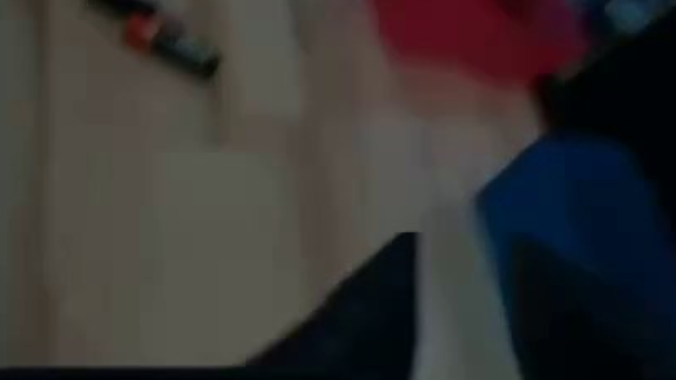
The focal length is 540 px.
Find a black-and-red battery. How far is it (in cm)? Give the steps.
Position in the image: (156, 34)
Endpoints: (135, 48), (164, 12)
Size in the image = √((164 - 135)² + (48 - 12)²) = 46 px
True size ≈ 2.4 cm
Distance = focal length × true size / size in the image = 540 × 2.4 / 46 = 28.2 cm
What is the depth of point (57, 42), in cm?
25.2
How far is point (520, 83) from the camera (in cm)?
49.2
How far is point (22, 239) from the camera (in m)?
0.21
